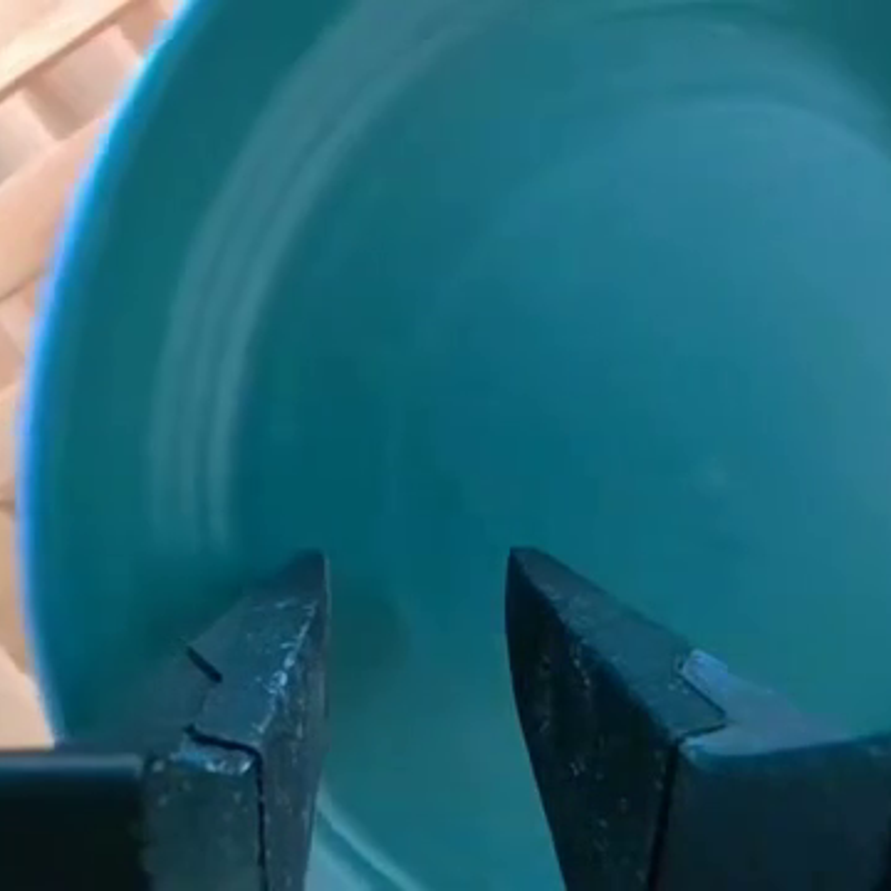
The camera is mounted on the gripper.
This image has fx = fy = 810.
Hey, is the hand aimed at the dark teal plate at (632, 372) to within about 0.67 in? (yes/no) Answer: No
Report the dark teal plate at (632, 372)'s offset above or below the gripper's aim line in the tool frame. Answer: Up 0.9 in
